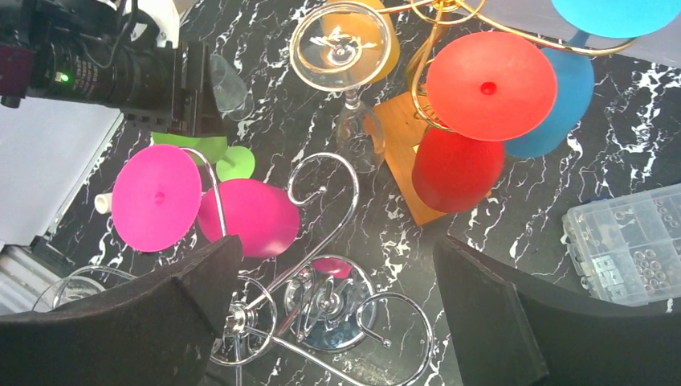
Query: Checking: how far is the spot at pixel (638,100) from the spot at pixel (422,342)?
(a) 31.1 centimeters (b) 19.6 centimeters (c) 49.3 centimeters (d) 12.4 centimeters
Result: (c)
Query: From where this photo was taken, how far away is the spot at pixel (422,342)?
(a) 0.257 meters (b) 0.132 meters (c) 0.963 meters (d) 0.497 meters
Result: (d)
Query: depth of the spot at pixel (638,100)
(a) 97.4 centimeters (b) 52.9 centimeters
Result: (b)
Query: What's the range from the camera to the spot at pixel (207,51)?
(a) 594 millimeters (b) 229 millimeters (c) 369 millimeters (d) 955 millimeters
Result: (c)
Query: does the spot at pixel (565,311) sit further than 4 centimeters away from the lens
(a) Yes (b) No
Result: (a)
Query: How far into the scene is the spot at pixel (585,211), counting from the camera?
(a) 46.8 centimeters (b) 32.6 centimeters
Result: (a)
